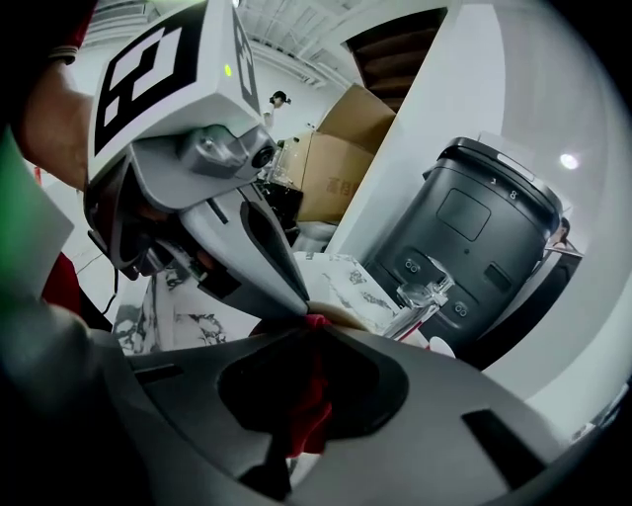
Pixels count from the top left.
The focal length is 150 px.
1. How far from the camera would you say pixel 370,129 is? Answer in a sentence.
The photo places pixel 370,129 at a depth of 59.6cm.
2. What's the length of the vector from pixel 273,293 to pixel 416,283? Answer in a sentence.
The Euclidean distance from pixel 273,293 to pixel 416,283 measures 54.8cm.
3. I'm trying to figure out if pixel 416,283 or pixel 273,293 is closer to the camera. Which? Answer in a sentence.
When pixel 416,283 and pixel 273,293 are compared by distance to the camera, the closer is pixel 273,293.
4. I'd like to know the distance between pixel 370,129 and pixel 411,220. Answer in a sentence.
The straight-line distance between pixel 370,129 and pixel 411,220 is 50.6cm.
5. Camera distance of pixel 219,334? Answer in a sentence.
From where the picture was taken, pixel 219,334 is about 25.0cm away.
